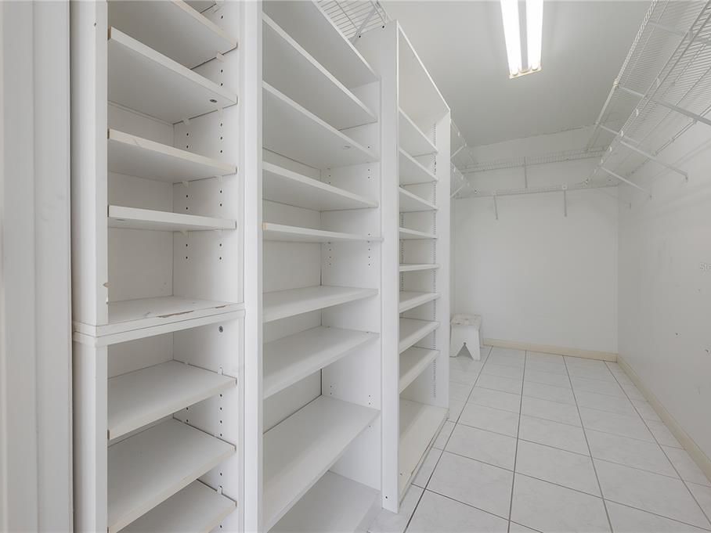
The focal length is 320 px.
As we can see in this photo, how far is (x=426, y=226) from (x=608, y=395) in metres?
2.17

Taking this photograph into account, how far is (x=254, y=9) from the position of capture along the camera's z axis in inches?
32.0

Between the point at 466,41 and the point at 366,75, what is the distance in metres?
1.12

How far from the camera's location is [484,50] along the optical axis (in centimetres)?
225

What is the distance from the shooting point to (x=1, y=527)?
533mm

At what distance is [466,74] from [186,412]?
287 centimetres

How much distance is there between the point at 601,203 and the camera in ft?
12.4

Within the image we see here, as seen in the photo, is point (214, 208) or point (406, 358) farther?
point (406, 358)

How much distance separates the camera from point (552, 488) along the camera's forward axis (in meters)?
1.69

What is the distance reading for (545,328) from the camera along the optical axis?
4.04m

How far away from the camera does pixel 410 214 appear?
256 centimetres

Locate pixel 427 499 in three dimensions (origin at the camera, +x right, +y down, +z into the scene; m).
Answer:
(0.35, 1.16, 1.60)

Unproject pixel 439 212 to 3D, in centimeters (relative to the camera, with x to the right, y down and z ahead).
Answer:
(64, -42, 249)

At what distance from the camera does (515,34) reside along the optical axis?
181 centimetres

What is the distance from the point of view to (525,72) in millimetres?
2148

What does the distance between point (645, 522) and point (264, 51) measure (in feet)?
8.13

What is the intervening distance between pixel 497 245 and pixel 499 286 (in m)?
0.54

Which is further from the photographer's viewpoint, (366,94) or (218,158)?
(366,94)

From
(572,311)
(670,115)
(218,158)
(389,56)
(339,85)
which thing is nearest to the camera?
(218,158)

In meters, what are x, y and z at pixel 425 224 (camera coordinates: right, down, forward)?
(0.53, -0.33, 2.50)

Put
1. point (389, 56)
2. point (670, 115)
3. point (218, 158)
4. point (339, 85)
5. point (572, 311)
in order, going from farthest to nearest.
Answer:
1. point (572, 311)
2. point (670, 115)
3. point (389, 56)
4. point (339, 85)
5. point (218, 158)

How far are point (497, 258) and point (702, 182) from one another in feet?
7.81

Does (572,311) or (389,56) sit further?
(572,311)
